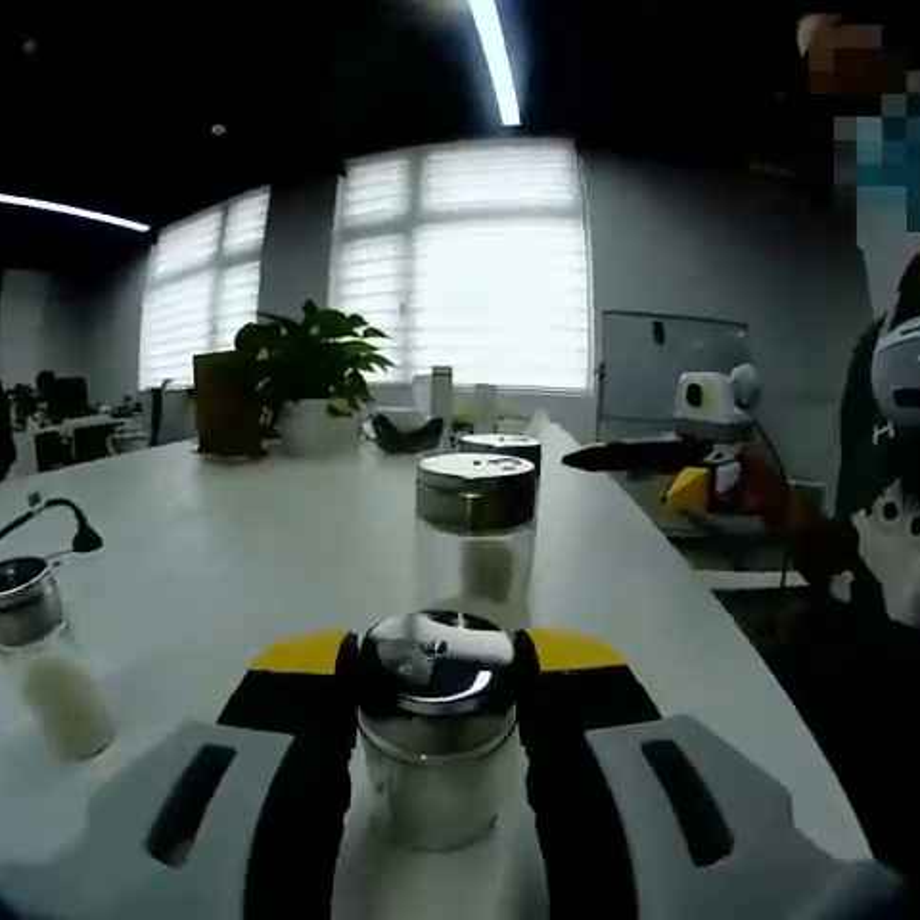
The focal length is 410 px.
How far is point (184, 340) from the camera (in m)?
3.143
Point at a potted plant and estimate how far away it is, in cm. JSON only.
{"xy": [305, 365], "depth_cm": 87.5}
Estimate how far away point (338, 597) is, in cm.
29.3
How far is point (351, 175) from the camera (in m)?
2.501
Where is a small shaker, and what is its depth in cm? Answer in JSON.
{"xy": [437, 717], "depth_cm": 8.1}
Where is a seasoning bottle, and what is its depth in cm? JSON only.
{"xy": [476, 499], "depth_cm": 16.4}
